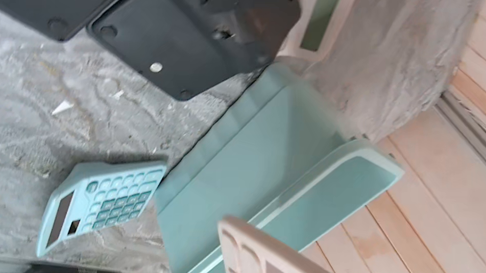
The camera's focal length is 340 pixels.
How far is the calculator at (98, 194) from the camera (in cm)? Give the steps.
Physical span ≈ 14.2 cm
Edge pixels: (43, 217), (166, 167)
Span in pixels = √((166 - 43)² + (217 - 167)²) = 133 px
Distance = focal length × physical span / span in pixels = 340 × 14.2 / 133 = 36.3 cm
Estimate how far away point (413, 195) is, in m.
0.736
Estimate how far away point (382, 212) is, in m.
0.749
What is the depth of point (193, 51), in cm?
28.3
